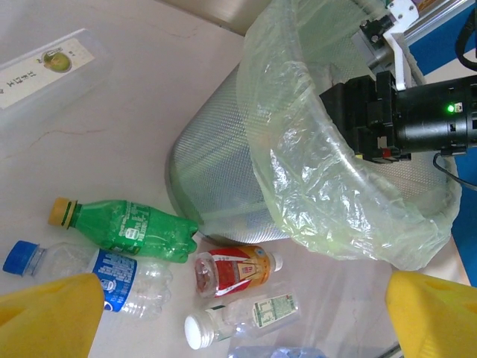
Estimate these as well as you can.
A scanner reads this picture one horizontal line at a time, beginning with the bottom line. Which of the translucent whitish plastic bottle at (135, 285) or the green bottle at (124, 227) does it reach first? The translucent whitish plastic bottle.
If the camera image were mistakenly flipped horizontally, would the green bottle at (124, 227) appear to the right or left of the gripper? Right.
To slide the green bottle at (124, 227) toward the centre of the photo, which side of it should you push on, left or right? Left.
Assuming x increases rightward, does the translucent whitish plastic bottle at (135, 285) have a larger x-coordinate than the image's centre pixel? No.
